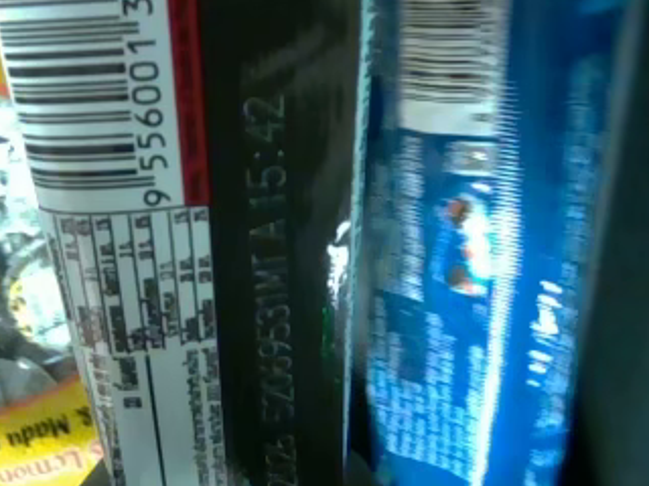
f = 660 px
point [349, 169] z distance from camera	0.062 meters.
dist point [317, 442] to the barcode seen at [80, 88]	0.044 meters.
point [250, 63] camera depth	0.055 meters.
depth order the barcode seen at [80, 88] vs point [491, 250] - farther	Point [491, 250].
